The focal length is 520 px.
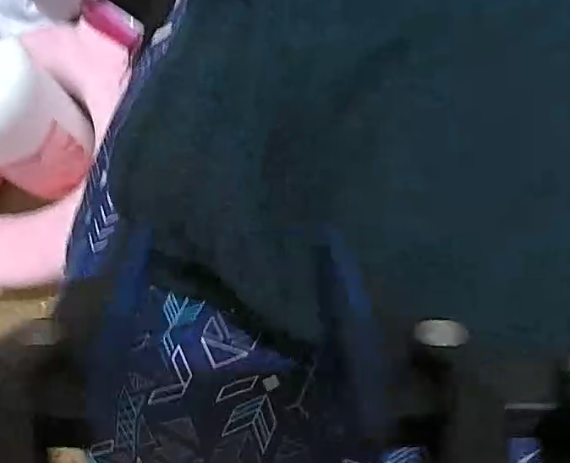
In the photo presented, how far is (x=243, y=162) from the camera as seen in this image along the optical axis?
0.150m

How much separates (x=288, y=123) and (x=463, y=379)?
0.333ft

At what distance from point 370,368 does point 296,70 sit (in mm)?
108

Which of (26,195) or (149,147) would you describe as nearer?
(149,147)

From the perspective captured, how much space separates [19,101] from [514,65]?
23.4 cm

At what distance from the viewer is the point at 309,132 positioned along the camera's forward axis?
15.5 cm

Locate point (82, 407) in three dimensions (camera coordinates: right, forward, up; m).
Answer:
(-0.029, 0.072, -0.028)

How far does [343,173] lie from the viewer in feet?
0.491

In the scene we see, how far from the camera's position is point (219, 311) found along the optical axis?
155 millimetres

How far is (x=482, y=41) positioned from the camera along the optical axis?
153 millimetres

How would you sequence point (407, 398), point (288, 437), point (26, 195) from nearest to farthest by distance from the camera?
point (407, 398), point (288, 437), point (26, 195)

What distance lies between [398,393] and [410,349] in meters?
0.010

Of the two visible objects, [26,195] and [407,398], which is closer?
[407,398]

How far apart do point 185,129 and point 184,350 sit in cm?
6.8

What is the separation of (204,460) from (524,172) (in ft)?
0.411

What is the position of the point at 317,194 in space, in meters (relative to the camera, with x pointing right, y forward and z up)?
(0.009, 0.148, 0.010)

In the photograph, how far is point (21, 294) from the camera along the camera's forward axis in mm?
328

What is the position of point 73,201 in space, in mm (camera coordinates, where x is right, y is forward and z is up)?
(-135, 316, 15)

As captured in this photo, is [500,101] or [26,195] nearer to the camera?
[500,101]

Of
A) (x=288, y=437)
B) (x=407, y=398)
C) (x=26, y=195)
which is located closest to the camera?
(x=407, y=398)

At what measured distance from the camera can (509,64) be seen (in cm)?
14.8

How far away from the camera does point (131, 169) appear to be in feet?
0.487

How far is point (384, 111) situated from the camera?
0.153m
